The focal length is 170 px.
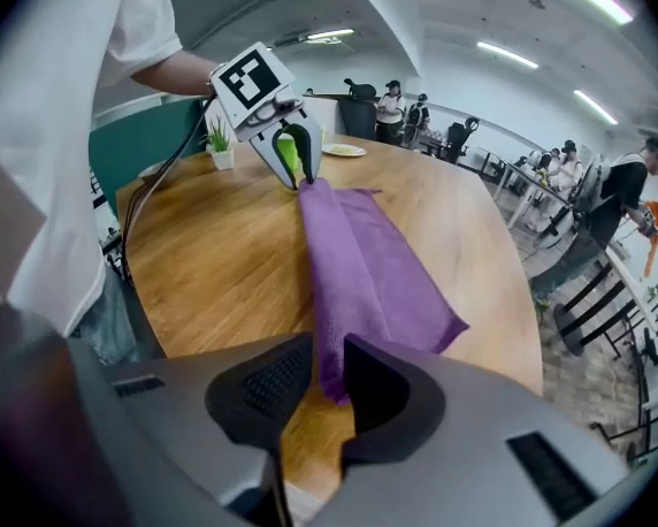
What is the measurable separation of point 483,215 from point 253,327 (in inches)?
18.59

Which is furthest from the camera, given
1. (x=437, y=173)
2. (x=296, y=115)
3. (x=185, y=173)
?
(x=437, y=173)

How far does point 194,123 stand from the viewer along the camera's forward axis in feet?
1.53

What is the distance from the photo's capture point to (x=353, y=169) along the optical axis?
40.1 centimetres

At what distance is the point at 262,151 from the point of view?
0.20 meters

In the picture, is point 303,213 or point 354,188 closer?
point 303,213

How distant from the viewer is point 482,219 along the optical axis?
0.29m

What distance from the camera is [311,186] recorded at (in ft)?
0.86

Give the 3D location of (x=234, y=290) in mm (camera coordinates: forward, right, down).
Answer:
(157, -92, 27)

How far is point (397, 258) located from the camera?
0.651ft

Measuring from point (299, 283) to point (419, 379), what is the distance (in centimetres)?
13.2

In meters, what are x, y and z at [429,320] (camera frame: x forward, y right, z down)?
(0.146, 0.093, 0.055)

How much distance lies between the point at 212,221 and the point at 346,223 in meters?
0.20

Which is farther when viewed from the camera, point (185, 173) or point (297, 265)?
point (185, 173)

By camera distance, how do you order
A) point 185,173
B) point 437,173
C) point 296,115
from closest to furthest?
1. point 296,115
2. point 185,173
3. point 437,173

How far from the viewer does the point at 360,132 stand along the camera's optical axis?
124.2 cm

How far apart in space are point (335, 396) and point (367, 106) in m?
1.87

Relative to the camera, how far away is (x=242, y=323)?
0.14 m

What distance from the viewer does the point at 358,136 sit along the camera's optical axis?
1.24m

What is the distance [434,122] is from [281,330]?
582.0 centimetres

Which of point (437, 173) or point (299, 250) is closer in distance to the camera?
point (299, 250)

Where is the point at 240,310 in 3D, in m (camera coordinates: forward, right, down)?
(0.146, -0.079, 0.043)

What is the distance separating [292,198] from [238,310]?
206 millimetres
